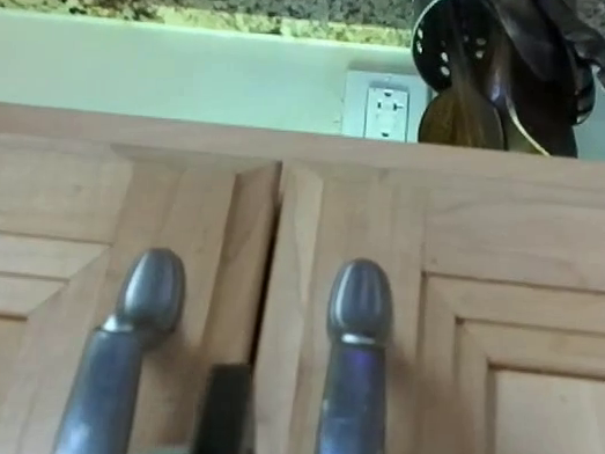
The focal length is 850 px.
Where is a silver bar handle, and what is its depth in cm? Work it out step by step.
Position in the image: (353, 420)
Edges: (321, 399), (385, 404)
Span in the image = √((385 − 321)² + (404 − 399)²) = 64 px
Real span ≈ 1.3 cm
Distance from the camera = focal length × real span ÷ span in the image = 850 × 1.3 ÷ 64 = 17.3 cm
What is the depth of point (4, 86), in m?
0.679
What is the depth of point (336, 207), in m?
0.225
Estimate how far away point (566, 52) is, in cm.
54.5
